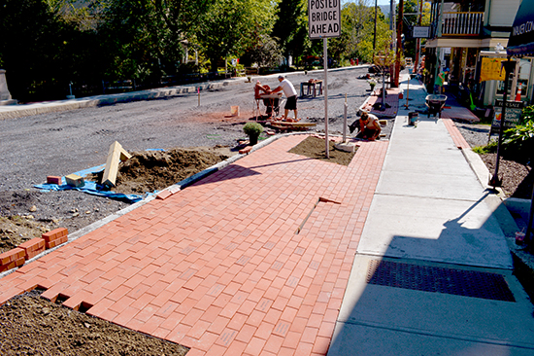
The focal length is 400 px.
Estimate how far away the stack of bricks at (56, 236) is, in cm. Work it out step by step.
Edge pixels: (45, 241), (68, 232)
Real span ~ 32.5 cm
Span in pixels = sqrt((68 - 45)**2 + (241 - 232)**2) = 25 px
Distance from the camera = focal length * real span / span in pixels = 400 * 32.5 / 25 = 520.0 cm
